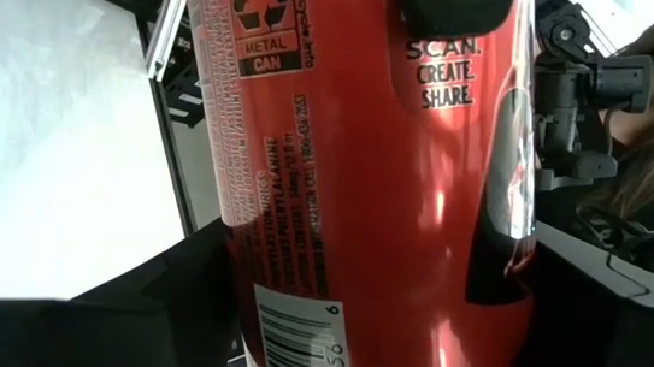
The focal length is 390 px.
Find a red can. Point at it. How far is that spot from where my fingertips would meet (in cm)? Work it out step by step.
Where the fingertips would meet: at (364, 222), depth: about 11.0 cm
Red can: at (369, 120), depth: about 5.5 cm
Forward = object depth - fingertip depth = 5.5 - 11.0 = -5.5 cm
Right of the fingertips: about -0.4 cm
Down from the fingertips: about -2.4 cm
Distance = sqrt(forward^2 + right^2 + down^2) = sqrt((-5.5)^2 + (-0.4)^2 + (-2.4)^2) = 6.0 cm
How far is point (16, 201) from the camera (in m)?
0.295
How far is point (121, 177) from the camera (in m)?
0.381
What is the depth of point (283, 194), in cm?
6.1
